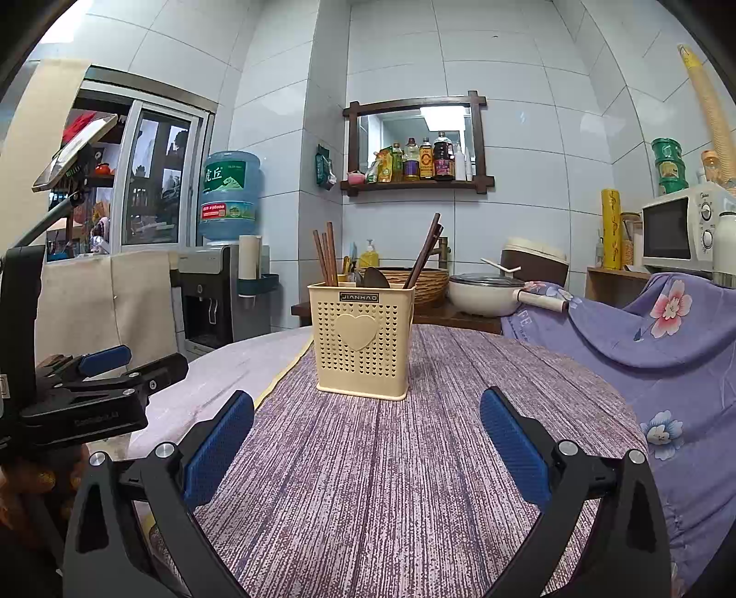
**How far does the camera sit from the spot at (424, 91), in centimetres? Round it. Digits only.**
116

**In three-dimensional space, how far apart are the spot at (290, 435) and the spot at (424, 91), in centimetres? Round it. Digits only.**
163

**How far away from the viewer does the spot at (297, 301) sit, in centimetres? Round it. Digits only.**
117

